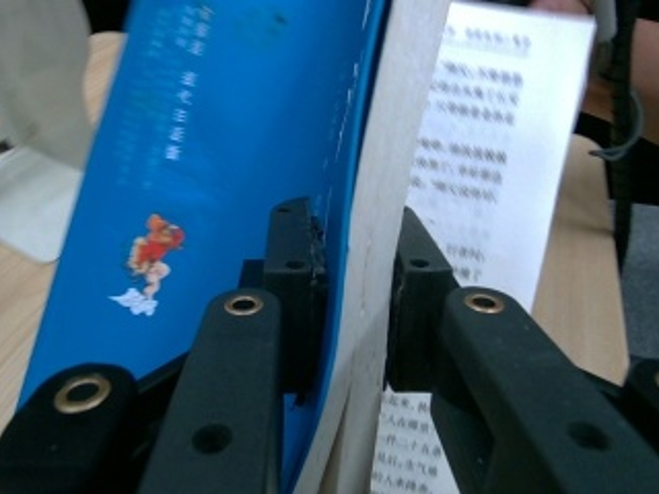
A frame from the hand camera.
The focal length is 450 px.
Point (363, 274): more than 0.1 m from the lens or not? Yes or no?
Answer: no
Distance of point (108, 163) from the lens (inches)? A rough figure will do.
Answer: Point (108, 163) sits about 6 in away.
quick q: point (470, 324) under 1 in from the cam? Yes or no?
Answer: no
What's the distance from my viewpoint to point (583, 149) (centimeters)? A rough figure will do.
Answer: Around 45 cm.
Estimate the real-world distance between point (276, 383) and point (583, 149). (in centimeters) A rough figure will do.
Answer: About 48 cm, straight-line.
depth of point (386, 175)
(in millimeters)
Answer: About 83 mm.
